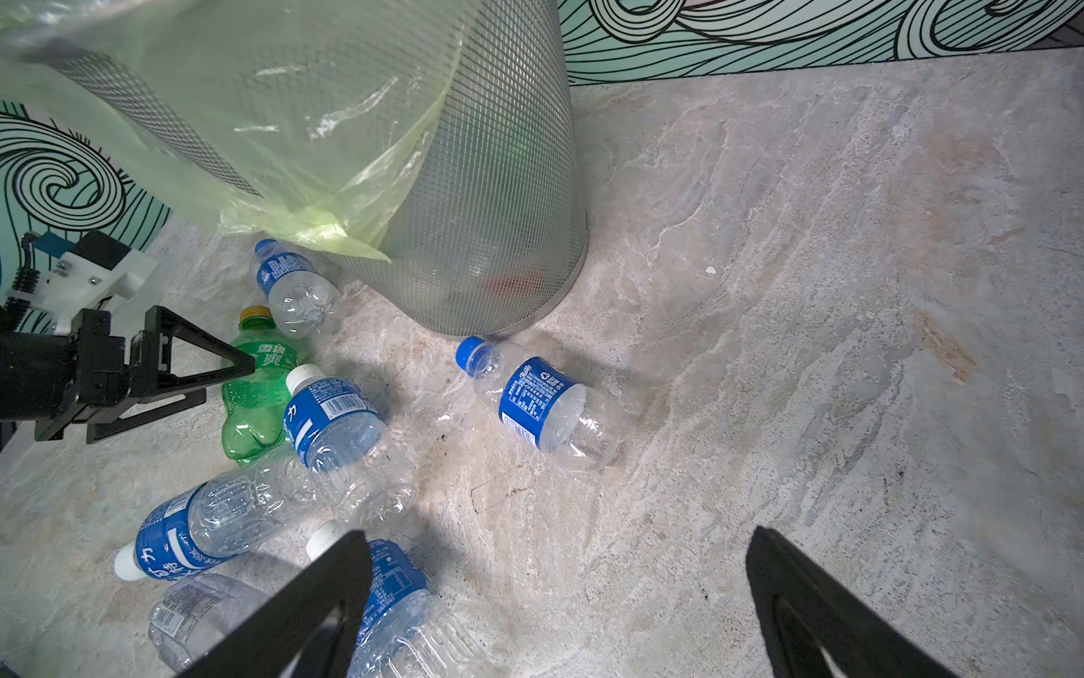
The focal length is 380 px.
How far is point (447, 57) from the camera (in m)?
0.158
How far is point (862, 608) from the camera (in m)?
0.068
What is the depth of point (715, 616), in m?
0.246
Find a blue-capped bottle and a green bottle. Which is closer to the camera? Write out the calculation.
Blue-capped bottle: at (566, 417), depth ~ 25.8 cm
Green bottle: at (254, 396), depth ~ 33.8 cm
Depths: 25.8 < 33.8
Closer: blue-capped bottle
